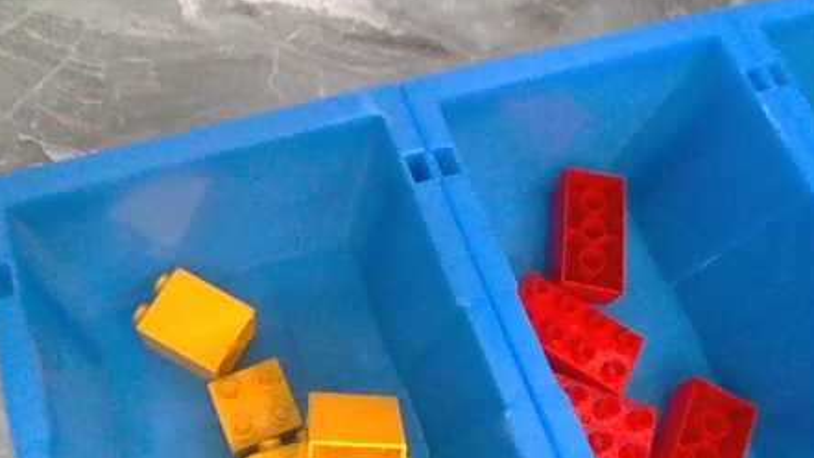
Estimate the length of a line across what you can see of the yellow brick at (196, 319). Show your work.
Actual span ≈ 3.6 cm
Edge pixels: (173, 361), (215, 287)
Span in pixels = √((215 − 173)² + (361 − 287)²) = 85 px
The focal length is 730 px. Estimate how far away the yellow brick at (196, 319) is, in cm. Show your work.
Depth = focal length × actual span ÷ span in pixels = 730 × 3.6 ÷ 85 = 30.9 cm
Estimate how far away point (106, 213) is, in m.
0.258
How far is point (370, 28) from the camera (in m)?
0.418
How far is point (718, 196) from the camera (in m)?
0.326
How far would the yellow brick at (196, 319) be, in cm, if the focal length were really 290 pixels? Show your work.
Depth = focal length × actual span ÷ span in pixels = 290 × 3.6 ÷ 85 = 12.3 cm
